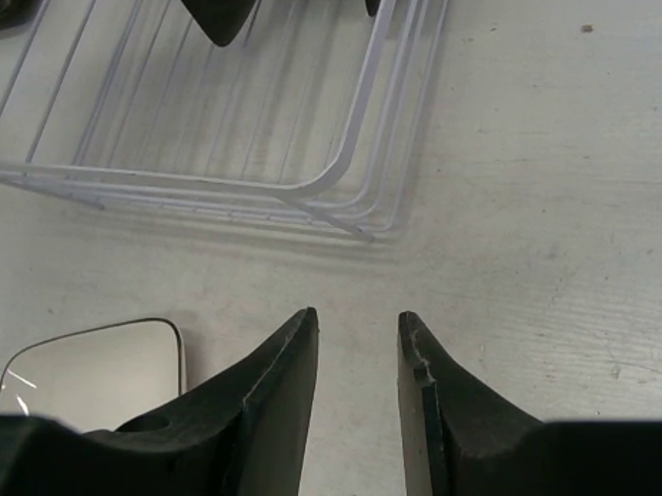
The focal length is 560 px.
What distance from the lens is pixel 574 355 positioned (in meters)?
0.270

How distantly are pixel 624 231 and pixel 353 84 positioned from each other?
0.651 feet

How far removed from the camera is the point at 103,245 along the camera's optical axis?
1.444 ft

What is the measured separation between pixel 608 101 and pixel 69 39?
0.473 metres

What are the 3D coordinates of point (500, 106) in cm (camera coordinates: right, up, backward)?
(10.1, 8.4, -32.7)

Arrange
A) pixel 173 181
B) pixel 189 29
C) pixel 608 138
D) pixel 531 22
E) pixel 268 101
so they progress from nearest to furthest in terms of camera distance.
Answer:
pixel 173 181, pixel 608 138, pixel 531 22, pixel 268 101, pixel 189 29

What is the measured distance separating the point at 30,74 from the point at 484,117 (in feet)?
1.440

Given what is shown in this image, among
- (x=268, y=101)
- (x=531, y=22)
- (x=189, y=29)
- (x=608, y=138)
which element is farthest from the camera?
(x=189, y=29)

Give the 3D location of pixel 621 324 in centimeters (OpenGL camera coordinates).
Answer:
(14.4, -3.8, -26.4)

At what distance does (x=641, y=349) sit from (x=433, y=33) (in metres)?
0.232

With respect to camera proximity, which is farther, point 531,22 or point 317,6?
point 317,6

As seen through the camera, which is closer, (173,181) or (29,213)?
(173,181)

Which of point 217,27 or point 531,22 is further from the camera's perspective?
point 217,27

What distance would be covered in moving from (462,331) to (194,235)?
204 millimetres

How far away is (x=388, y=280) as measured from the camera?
0.327 m

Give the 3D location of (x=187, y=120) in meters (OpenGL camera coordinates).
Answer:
(-0.108, 0.097, -0.439)

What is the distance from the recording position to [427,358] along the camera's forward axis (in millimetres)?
107

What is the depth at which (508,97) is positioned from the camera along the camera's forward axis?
12.83 inches

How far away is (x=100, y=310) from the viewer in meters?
0.423

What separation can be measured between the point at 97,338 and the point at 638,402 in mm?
326

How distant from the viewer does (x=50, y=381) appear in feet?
1.284

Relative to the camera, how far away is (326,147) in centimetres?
37.4

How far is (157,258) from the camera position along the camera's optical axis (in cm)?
41.2
